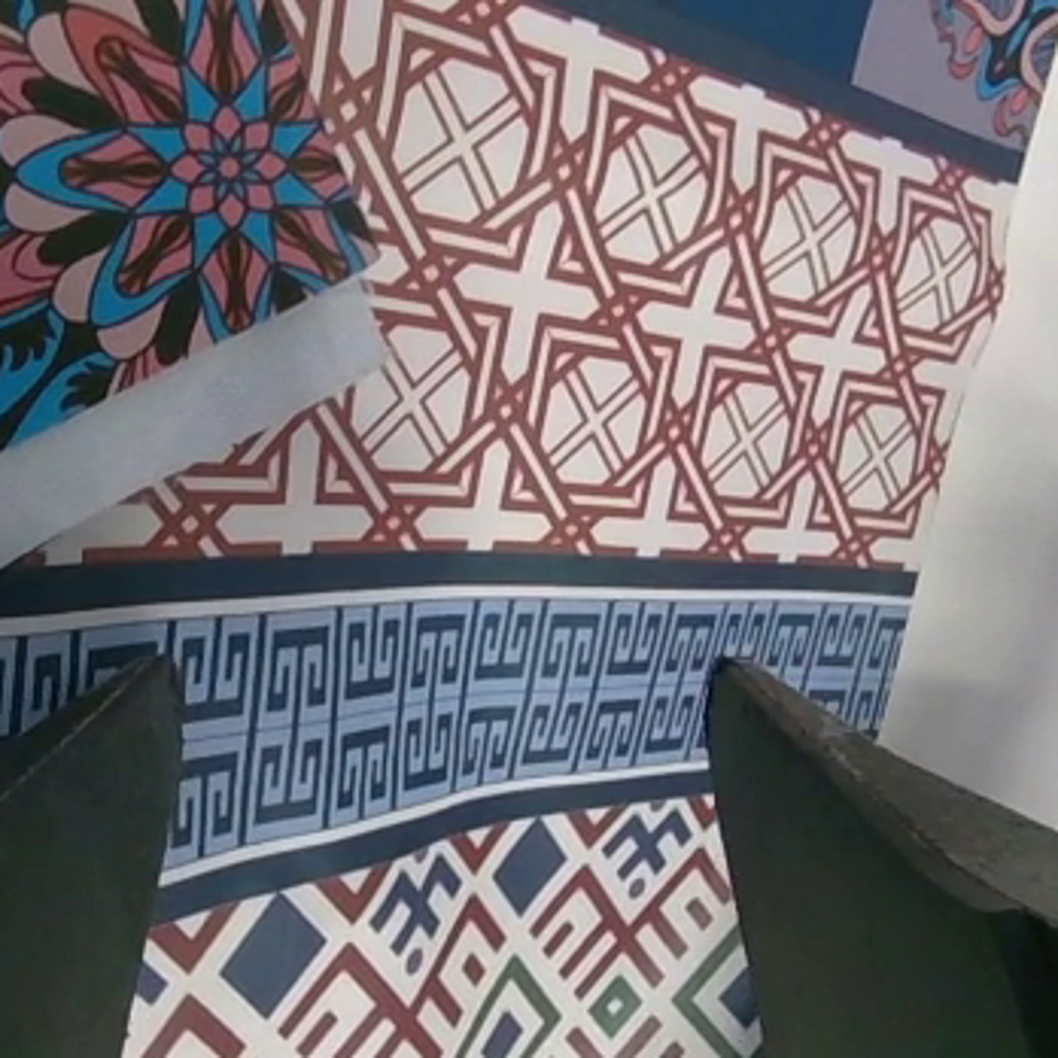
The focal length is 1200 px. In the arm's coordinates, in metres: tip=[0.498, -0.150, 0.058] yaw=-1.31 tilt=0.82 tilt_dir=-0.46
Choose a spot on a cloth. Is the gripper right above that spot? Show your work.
Cloth: pixel (679, 80)
Where the gripper would land: (316, 612)
Offset right in the image ≈ 0.070 m
Offset up in the image ≈ 0.075 m
Image right, in the arm's axes = (cos(yaw), sin(yaw)) = (cos(-1.31), sin(-1.31)) = (0.258, -0.966)
Image up, in the arm's axes = (-sin(yaw), cos(yaw)) = (0.966, 0.258)
Move = offset right × image right + offset up × image up = 0.070 × (0.258, -0.966) + 0.075 × (0.966, 0.258) = (0.091, -0.048) m
Goal = tip + move = (0.498, -0.150) + (0.091, -0.048) = (0.589, -0.198) m
Distance to move = √(0.091² + (-0.048)²) = 0.103 m
Lined up (within 0.02 m)? 0.103 ≥ 0.02, so no
